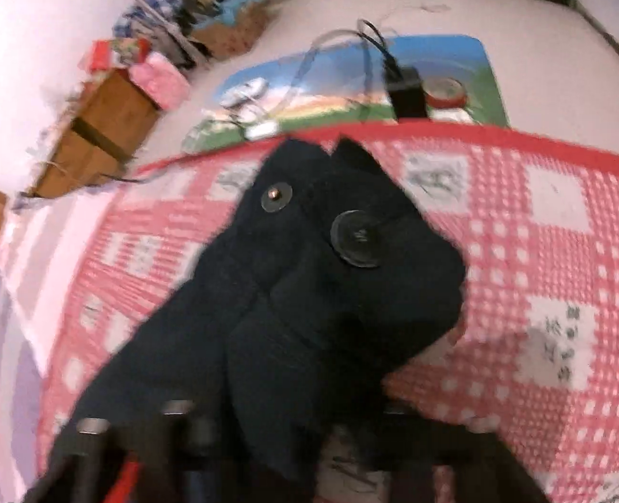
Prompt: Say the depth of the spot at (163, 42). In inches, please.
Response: 57.5 in.

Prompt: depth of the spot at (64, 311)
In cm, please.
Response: 31.5 cm.

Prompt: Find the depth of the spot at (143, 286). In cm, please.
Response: 24.8 cm.

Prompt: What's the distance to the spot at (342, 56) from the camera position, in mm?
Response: 486 mm.

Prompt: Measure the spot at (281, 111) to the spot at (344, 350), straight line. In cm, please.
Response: 45.2 cm.

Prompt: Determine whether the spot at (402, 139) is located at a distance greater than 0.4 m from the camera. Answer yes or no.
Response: No.

